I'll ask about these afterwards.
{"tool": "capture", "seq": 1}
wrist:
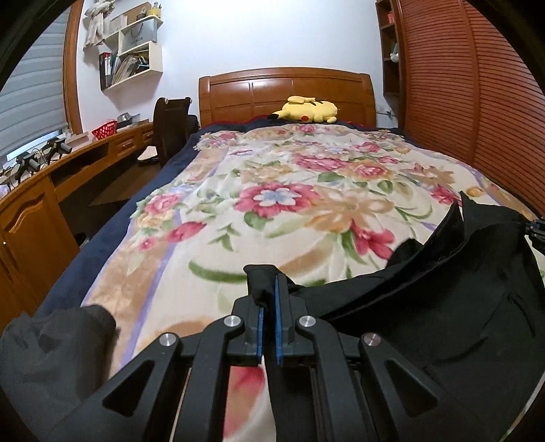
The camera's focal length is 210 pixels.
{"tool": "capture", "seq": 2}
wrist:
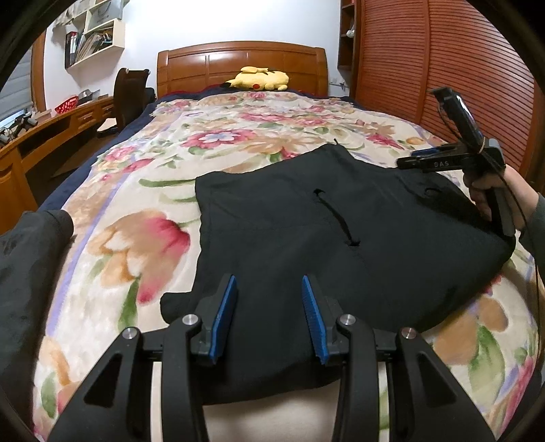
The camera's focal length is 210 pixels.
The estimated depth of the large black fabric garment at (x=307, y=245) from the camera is 0.16m.
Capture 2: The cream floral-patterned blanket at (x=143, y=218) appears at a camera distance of 0.25m.
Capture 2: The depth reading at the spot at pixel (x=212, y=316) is 0.08m.
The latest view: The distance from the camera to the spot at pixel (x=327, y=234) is 0.18m.
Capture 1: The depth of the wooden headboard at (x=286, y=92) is 1.35m.
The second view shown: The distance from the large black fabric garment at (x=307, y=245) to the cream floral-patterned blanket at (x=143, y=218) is 0.22m.
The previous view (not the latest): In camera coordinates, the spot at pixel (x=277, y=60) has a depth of 1.27m.
